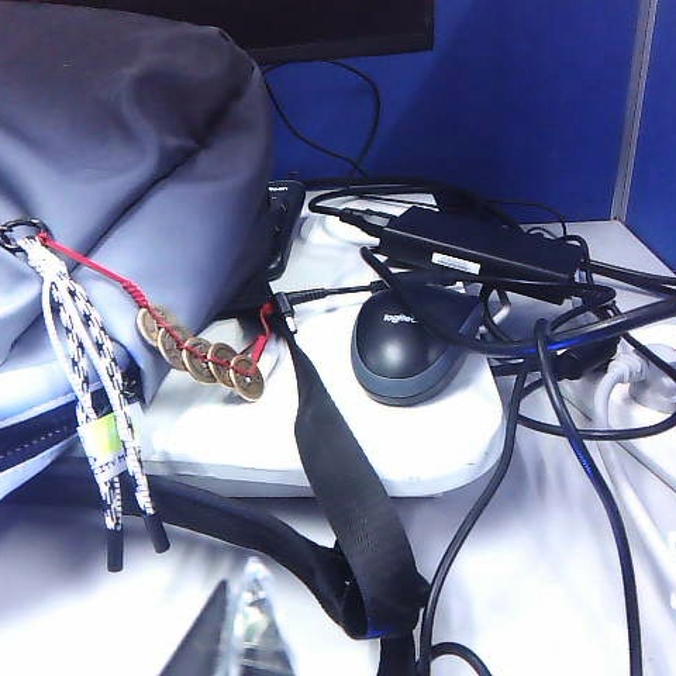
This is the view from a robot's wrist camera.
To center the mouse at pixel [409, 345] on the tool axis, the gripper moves 6.0 cm to the right and 8.6 cm down.
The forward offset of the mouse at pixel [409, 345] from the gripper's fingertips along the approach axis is 20.4 cm.
